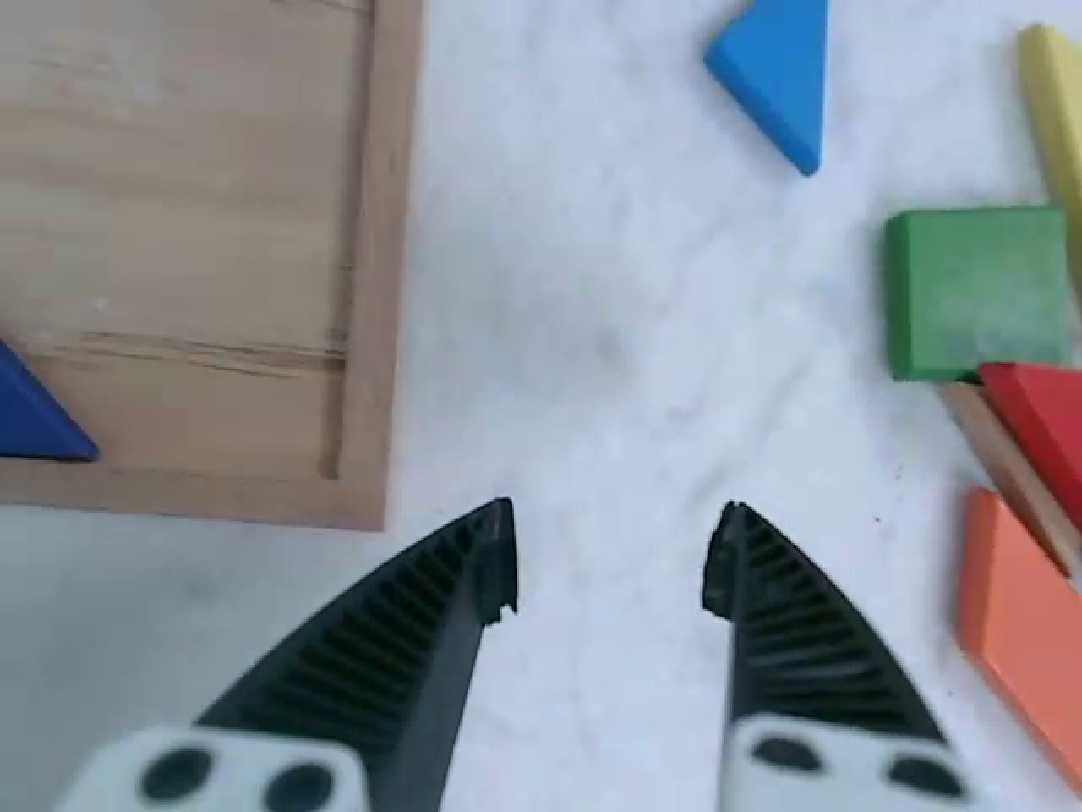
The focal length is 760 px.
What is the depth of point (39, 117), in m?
0.16
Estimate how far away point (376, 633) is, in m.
0.10
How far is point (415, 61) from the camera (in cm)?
15.8
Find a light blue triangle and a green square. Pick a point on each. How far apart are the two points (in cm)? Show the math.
Light blue triangle: at (776, 76), depth ≈ 15.5 cm
Green square: at (976, 288), depth ≈ 15.8 cm
Gap across the image ≈ 6.0 cm
Depth gap = 15.8 − 15.5 = 0.3 cm
Distance = √(gap across the image² + depth gap²) = √(6.0² + 0.3²) = 6.0 cm
